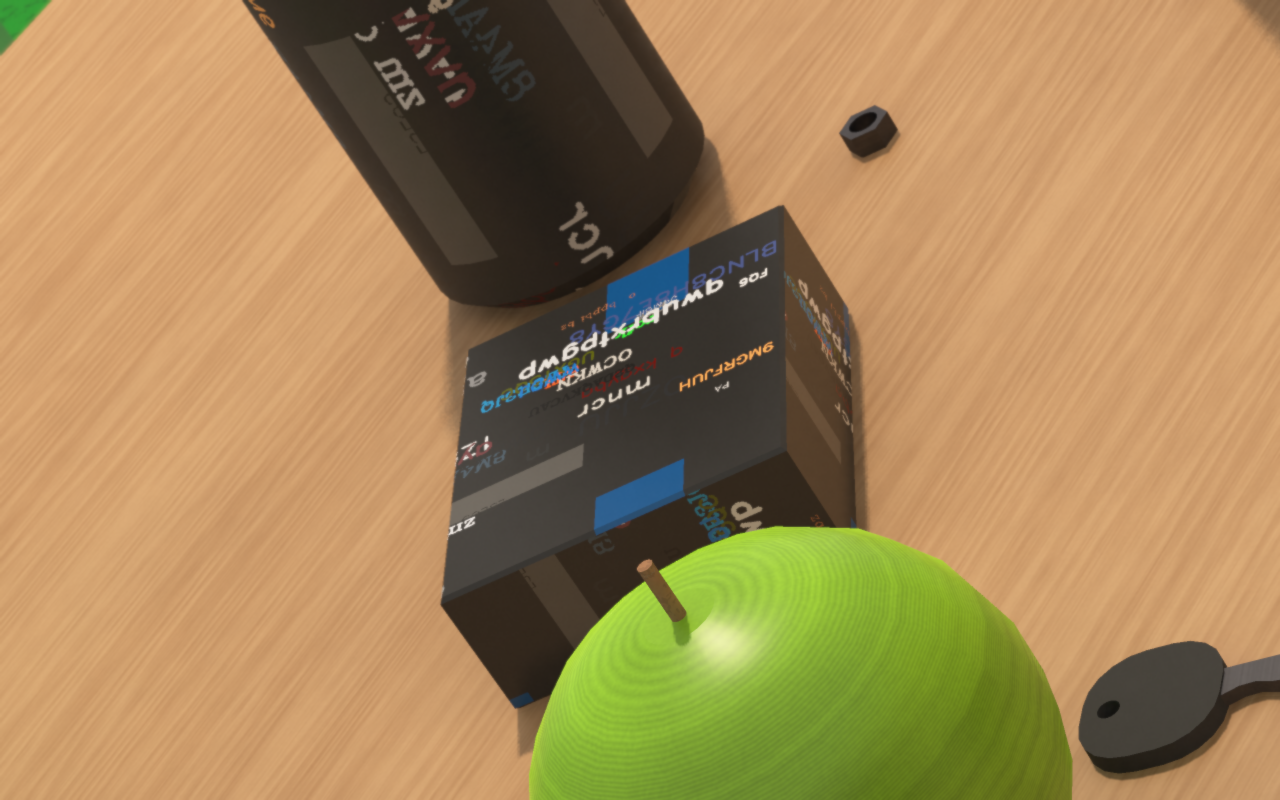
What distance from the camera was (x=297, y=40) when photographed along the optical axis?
2.713 ft

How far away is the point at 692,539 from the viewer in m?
0.721

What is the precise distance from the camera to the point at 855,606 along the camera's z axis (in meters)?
0.587

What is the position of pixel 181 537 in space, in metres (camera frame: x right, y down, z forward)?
(-0.096, 0.029, 0.863)

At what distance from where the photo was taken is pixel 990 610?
23.76 inches

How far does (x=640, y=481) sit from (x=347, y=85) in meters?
0.142

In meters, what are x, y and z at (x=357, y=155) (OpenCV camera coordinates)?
(-0.058, -0.050, 0.848)

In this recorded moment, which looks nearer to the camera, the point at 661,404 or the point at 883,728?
the point at 883,728

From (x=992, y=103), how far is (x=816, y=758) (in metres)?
0.280

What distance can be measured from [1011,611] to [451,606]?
0.104 metres

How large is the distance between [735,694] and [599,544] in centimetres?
14.5

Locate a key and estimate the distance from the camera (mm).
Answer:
(1165, 704), 642 mm

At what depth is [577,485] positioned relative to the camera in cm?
73.6

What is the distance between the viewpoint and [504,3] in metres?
0.821

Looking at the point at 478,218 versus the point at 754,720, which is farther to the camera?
the point at 478,218

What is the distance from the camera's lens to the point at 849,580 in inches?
23.28

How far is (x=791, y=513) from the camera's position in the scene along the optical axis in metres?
0.718

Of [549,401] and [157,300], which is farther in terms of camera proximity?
[157,300]
